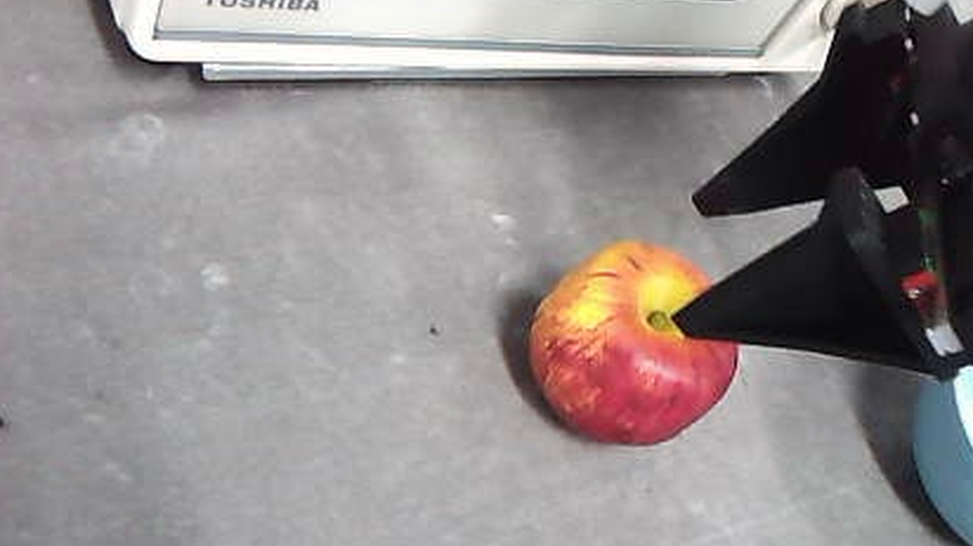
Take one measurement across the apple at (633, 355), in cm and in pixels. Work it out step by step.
True size ~ 7.2 cm
Opposite edges: (586, 260), (674, 435)
Apparent size = sqrt((674 - 586)**2 + (435 - 260)**2) = 196 px
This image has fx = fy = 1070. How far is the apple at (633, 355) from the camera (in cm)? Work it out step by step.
Distance from the camera = focal length * true size / apparent size = 1070 * 7.2 / 196 = 39.3 cm
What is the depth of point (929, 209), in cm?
32.7
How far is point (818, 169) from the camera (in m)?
0.395
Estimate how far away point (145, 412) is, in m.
0.340
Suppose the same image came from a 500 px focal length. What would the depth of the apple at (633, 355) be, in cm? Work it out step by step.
Distance from the camera = focal length * true size / apparent size = 500 * 7.2 / 196 = 18.4 cm
